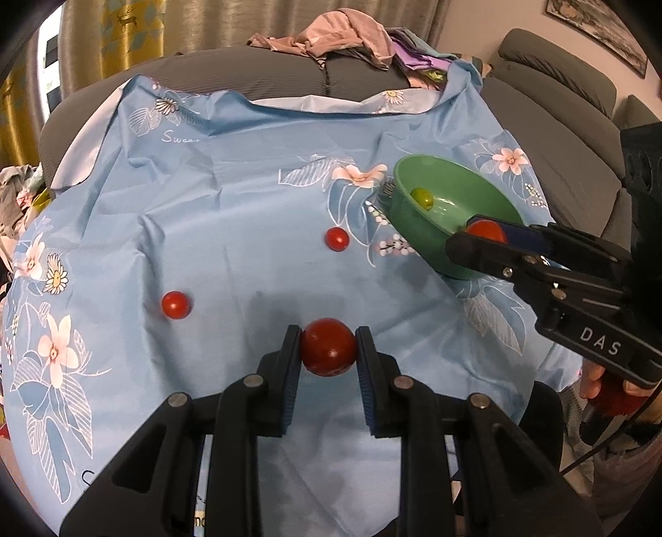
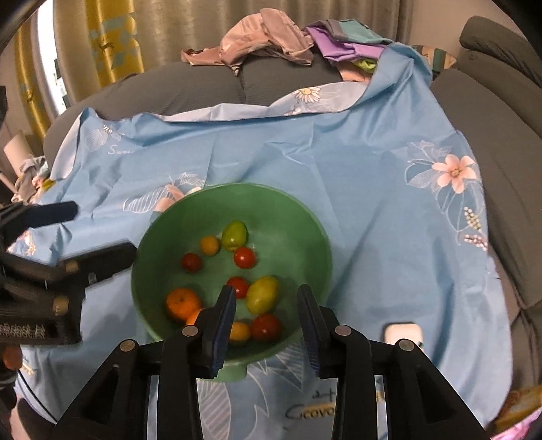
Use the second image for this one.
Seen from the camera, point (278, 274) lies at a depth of 26.2 cm.
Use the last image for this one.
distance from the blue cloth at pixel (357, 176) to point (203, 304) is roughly 36.2 cm
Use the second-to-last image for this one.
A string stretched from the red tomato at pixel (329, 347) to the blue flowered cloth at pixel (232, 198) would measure 27.1 cm.
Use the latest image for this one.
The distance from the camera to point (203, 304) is 23.8 cm.
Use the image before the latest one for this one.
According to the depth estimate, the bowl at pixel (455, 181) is 37.0 cm from the camera.
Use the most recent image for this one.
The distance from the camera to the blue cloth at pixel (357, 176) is 40.7 cm.
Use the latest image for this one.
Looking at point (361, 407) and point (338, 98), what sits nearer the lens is point (361, 407).
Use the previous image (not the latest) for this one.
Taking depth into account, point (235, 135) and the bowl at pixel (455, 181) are 45.0 cm apart.
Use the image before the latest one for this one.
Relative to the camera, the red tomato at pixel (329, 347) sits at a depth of 10.4 cm.
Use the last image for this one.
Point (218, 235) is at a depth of 29.7 cm.
